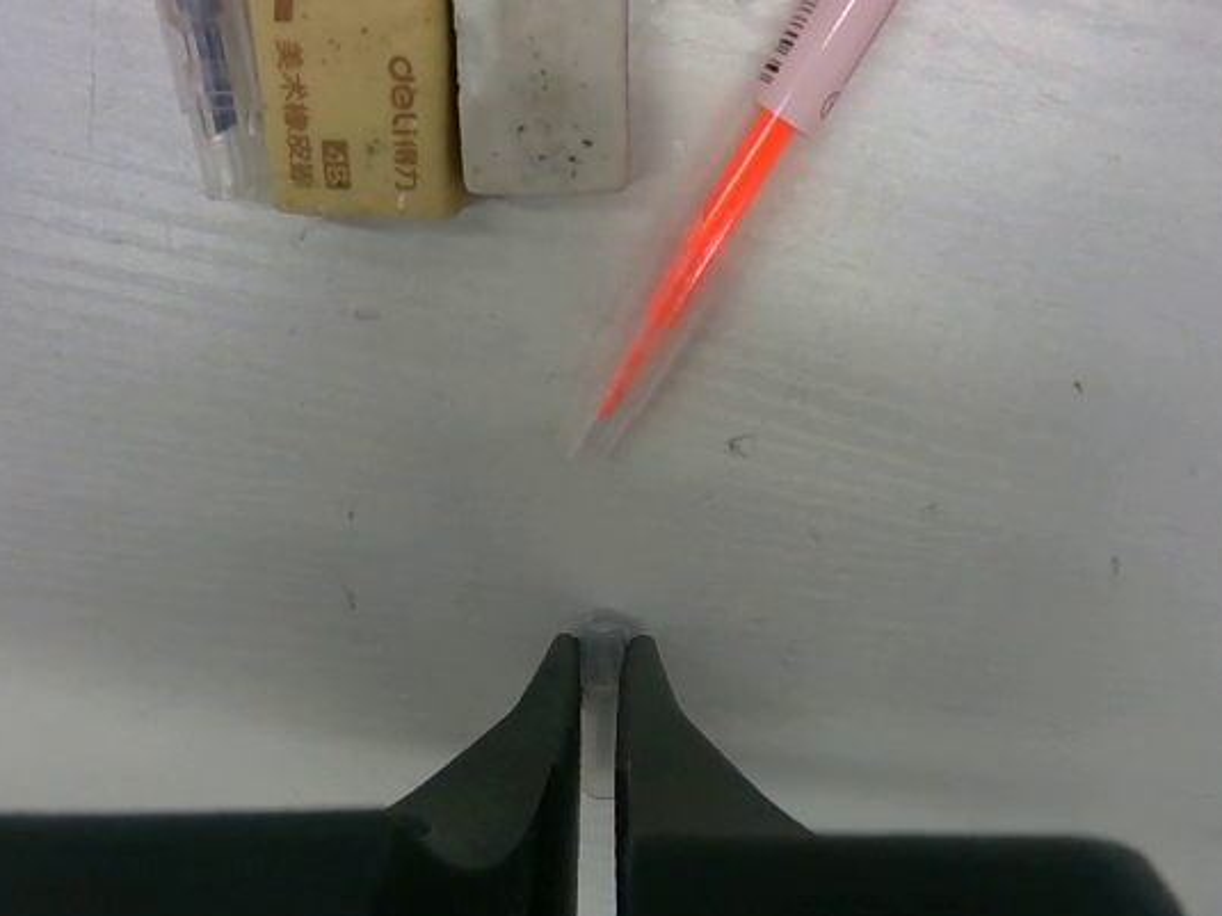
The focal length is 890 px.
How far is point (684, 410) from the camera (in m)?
0.13
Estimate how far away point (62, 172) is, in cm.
11.8
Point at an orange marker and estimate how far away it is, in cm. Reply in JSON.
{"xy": [827, 35], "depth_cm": 10.4}
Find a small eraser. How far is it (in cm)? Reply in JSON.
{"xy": [537, 62], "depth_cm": 10.3}
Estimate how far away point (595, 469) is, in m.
0.14
